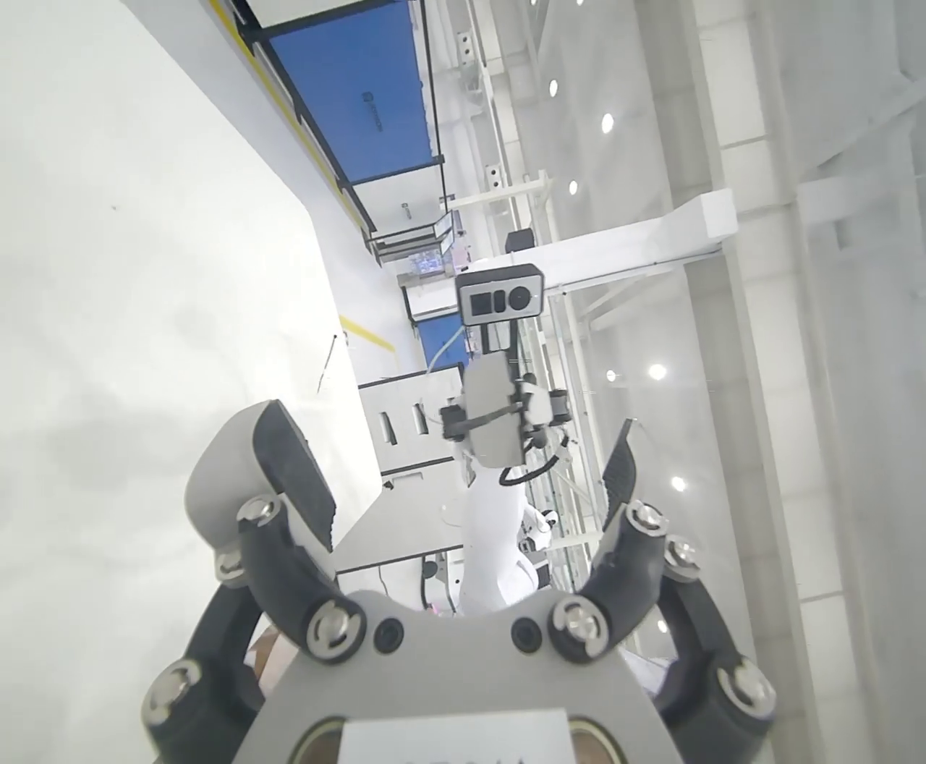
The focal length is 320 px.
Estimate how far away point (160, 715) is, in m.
0.06
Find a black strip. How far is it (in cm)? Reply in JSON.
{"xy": [435, 160], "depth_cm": 255.3}
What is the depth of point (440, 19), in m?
3.67
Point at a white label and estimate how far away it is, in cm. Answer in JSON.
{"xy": [512, 736], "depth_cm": 4.7}
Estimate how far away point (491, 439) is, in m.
0.19
